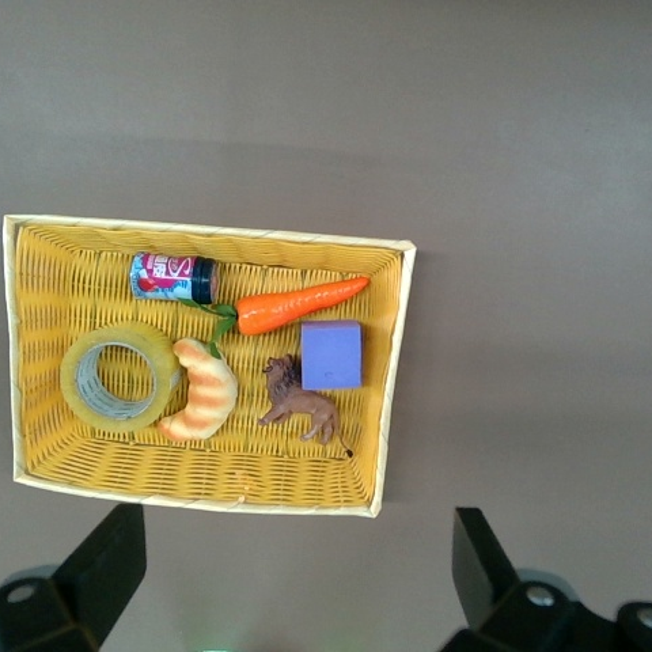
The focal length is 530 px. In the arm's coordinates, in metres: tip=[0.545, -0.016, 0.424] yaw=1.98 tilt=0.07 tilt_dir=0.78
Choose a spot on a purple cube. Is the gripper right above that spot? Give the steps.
Purple cube: at (330, 342)
Spot straight below the gripper: (314, 314)
Gap right in the image ≈ 0.016 m
Gap up in the image ≈ -0.021 m
Image right, in the arm's axes = (cos(yaw), sin(yaw)) = (cos(1.98), sin(1.98)) = (-0.398, 0.917)
Image up, in the arm's axes = (-sin(yaw), cos(yaw)) = (-0.917, -0.398)
Move = gap right × image right + gap up × image up = 0.016 × (-0.398, 0.917) + (-0.021) × (-0.917, -0.398) = (0.013, 0.023) m
Goal = tip + move = (0.545, -0.016) + (0.013, 0.023) = (0.558, 0.007) m
Length of the move = √(0.013² + 0.023²) = 0.026 m
Lined up (within 0.02 m)? 0.026 ≥ 0.02, so no
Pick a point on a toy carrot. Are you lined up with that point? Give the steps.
Toy carrot: at (258, 313)
Spot straight below the gripper: (314, 314)
Gap right in the image ≈ -0.057 m
Gap up in the image ≈ 0.006 m
Image right, in the arm's axes = (cos(yaw), sin(yaw)) = (cos(1.98), sin(1.98)) = (-0.398, 0.917)
Image up, in the arm's axes = (-sin(yaw), cos(yaw)) = (-0.917, -0.398)
Move = gap right × image right + gap up × image up = -0.057 × (-0.398, 0.917) + 0.006 × (-0.917, -0.398) = (0.017, -0.055) m
Goal = tip + move = (0.545, -0.016) + (0.017, -0.055) = (0.562, -0.071) m
Length of the move = √(0.017² + (-0.055)²) = 0.058 m
Lined up (within 0.02 m)? 0.058 ≥ 0.02, so no
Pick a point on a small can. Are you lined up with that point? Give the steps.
Small can: at (159, 277)
Spot straight below the gripper: (314, 314)
Gap right in the image ≈ -0.151 m
Gap up in the image ≈ 0.046 m
Image right, in the arm's axes = (cos(yaw), sin(yaw)) = (cos(1.98), sin(1.98)) = (-0.398, 0.917)
Image up, in the arm's axes = (-sin(yaw), cos(yaw)) = (-0.917, -0.398)
Move = gap right × image right + gap up × image up = -0.151 × (-0.398, 0.917) + 0.046 × (-0.917, -0.398) = (0.018, -0.157) m
Goal = tip + move = (0.545, -0.016) + (0.018, -0.157) = (0.563, -0.173) m
Length of the move = √(0.018² + (-0.157)²) = 0.158 m
Lined up (within 0.02 m)? 0.158 ≥ 0.02, so no
